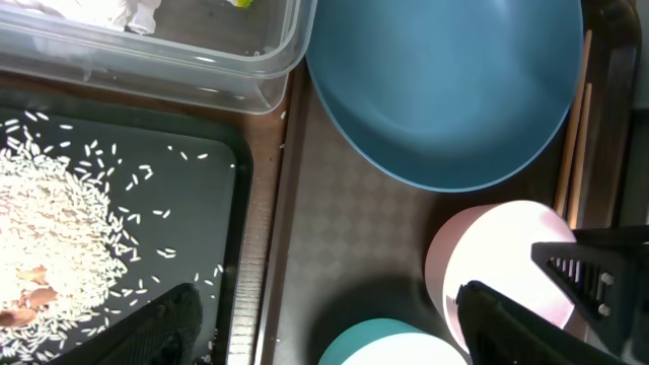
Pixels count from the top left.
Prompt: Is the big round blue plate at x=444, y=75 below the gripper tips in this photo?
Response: No.

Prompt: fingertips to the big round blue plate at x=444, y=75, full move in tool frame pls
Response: Right: 0.094 metres; up: 0.034 metres; forward: 0.203 metres.

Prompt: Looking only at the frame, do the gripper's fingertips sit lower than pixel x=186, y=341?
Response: No.

